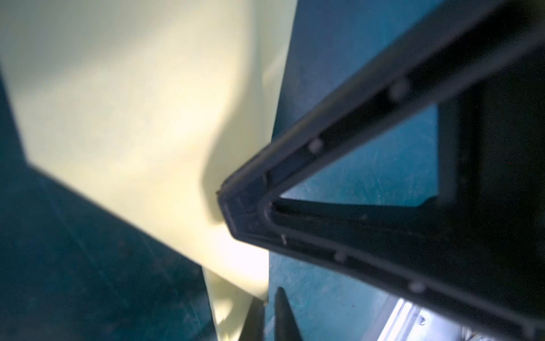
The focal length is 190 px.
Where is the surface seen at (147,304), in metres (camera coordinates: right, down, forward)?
(-0.050, 0.048, 0.076)

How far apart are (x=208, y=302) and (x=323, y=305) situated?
0.285ft

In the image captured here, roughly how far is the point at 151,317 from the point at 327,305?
0.114m

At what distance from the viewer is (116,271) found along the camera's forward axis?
7.0 cm

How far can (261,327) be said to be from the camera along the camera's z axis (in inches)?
2.98

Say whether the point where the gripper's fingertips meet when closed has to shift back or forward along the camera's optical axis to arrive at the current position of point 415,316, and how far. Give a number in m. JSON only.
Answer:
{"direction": "forward", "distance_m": 0.115}

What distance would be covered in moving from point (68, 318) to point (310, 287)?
4.59 inches

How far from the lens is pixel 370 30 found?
129 mm

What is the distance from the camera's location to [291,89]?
10.1 cm

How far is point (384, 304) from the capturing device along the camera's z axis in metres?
0.186

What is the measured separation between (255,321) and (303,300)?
0.060m

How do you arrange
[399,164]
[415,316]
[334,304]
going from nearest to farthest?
1. [334,304]
2. [399,164]
3. [415,316]

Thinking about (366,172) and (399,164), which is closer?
(366,172)

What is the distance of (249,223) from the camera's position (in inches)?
2.60

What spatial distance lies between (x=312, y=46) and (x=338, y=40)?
0.023m

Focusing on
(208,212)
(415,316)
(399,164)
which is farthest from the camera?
(415,316)

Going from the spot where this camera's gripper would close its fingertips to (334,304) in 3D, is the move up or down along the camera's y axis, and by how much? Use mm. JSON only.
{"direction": "down", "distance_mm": 38}

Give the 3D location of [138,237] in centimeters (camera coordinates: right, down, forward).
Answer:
(-5.0, 2.1, 7.2)

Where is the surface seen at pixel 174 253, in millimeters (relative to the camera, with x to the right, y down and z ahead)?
(-40, 30, 80)

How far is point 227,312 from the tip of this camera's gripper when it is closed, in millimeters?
24

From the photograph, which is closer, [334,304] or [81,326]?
[81,326]

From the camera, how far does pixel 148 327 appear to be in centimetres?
7.8

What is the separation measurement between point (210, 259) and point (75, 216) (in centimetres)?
5.1

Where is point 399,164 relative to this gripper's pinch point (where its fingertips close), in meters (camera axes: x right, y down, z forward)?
(0.115, -0.061, 0.074)

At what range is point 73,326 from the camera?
6.5 cm

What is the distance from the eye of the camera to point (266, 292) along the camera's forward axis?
10.6 cm

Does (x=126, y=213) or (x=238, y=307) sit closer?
(x=126, y=213)
